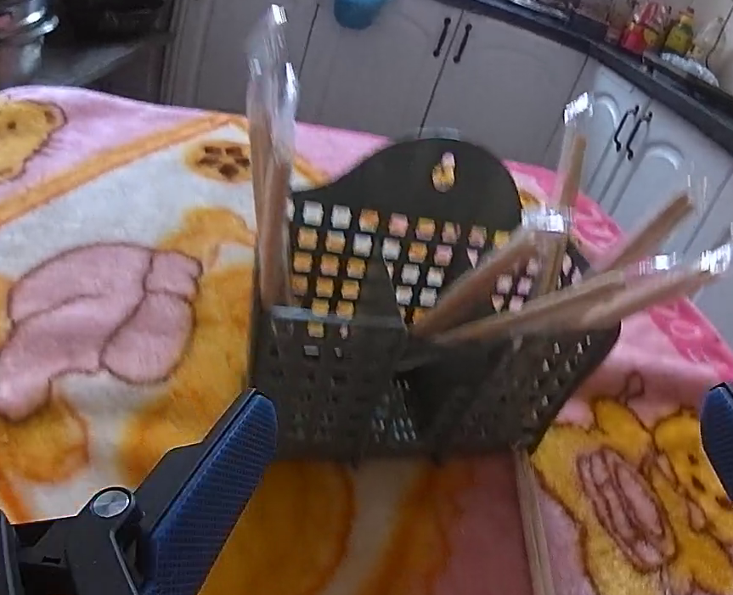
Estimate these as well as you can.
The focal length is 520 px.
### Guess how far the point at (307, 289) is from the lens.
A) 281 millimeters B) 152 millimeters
A)

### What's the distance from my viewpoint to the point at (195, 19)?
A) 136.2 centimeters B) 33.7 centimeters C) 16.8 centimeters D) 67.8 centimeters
A)

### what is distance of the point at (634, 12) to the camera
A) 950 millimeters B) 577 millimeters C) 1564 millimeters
C)

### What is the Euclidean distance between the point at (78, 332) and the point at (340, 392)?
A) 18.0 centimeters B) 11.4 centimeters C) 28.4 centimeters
A)

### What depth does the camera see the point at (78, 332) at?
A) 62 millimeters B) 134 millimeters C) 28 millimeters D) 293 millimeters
D)

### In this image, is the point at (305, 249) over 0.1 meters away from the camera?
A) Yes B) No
A)

